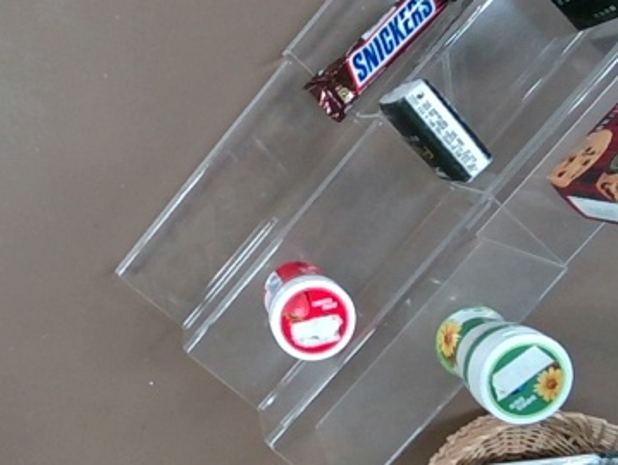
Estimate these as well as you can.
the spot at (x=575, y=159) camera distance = 46.2 cm
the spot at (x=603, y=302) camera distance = 64.6 cm
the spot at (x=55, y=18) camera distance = 54.5 cm
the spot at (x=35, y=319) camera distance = 57.3 cm
